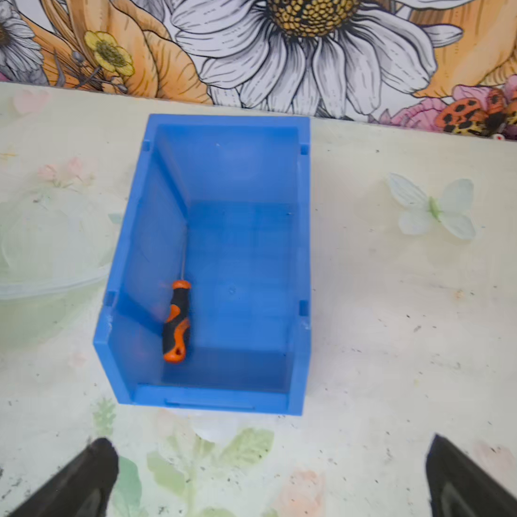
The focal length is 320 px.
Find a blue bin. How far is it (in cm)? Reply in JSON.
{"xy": [220, 189], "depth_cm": 36.7}
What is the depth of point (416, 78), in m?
0.387
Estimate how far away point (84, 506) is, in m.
0.078
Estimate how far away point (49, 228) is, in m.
0.386
